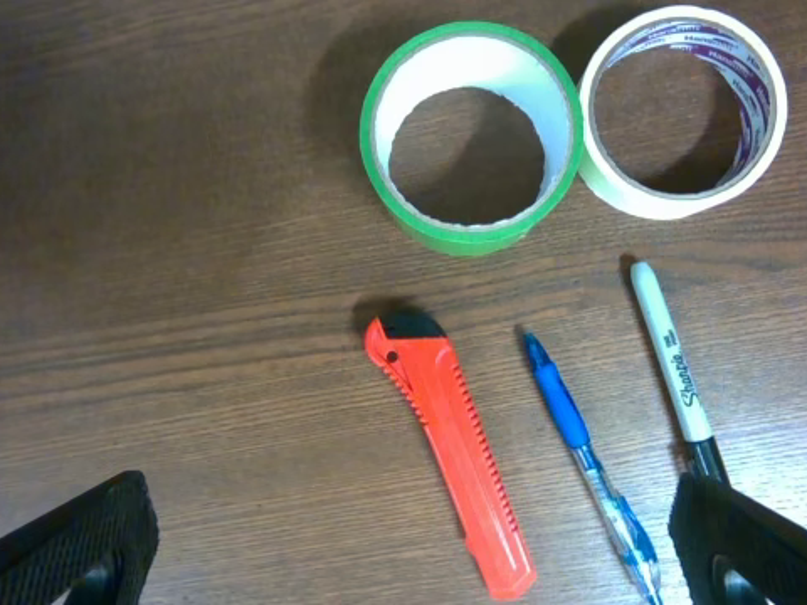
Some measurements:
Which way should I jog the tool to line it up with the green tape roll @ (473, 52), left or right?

Right.

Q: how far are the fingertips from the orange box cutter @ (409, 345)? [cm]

15.7 centimeters.

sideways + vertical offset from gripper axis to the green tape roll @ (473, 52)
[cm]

Right by 2.3 centimeters, up by 7.1 centimeters.

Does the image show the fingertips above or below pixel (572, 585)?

Above.

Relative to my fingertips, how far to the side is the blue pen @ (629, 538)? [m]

Right by 0.099 meters.

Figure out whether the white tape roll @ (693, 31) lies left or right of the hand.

Right.

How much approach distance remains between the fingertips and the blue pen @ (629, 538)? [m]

0.114 meters.

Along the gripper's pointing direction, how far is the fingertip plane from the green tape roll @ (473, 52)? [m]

0.182 meters.

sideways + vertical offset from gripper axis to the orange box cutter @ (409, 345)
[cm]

Left by 0.5 centimeters, down by 5.2 centimeters.

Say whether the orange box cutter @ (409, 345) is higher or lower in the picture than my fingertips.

Higher.

